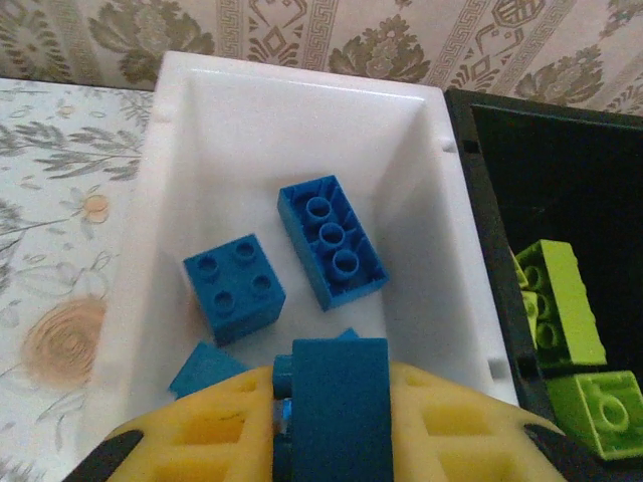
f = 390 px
How much reach is still needed along the approach axis to get level with the white bin at 201,131? No need to be exact. -> 11 centimeters.
What two moves in the plane normal to the approach direction would put the TCP in line with the white bin at 201,131? No need to be exact. -> Left: 6 centimeters; up: 4 centimeters.
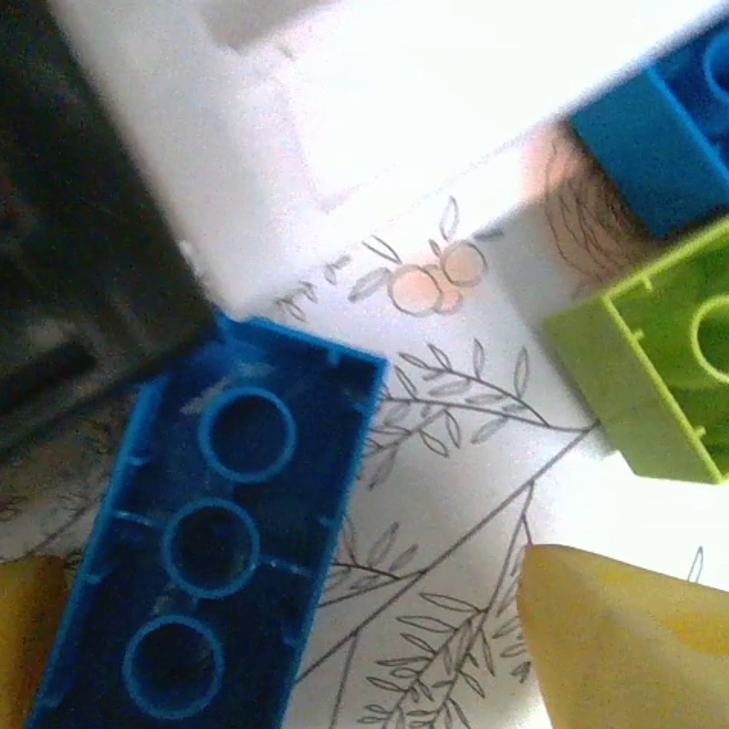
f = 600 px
How much reach is still needed along the approach axis to get level with the green lego at 690,355? No need to be exact. -> 1 centimeter.
What two moves in the plane normal to the approach direction would put the TCP in line with the blue lego at 223,546? No need to be exact. -> Left: 1 centimeter; up: 0 centimeters.
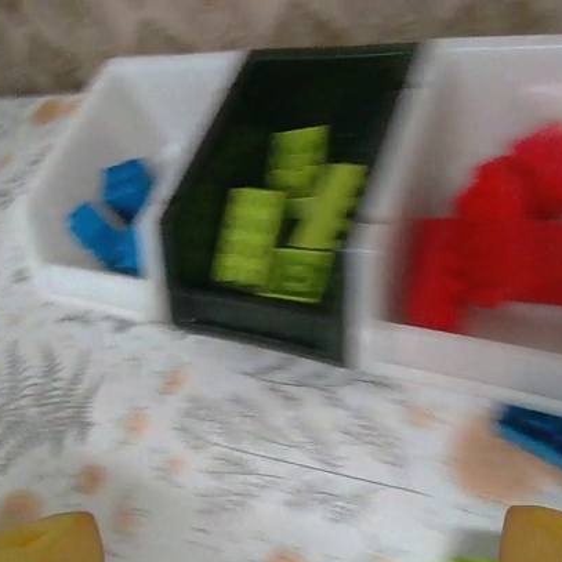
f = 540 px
How much reach is still needed along the approach axis to get level with the black bin at 264,325? No need to be exact. -> 20 centimeters.
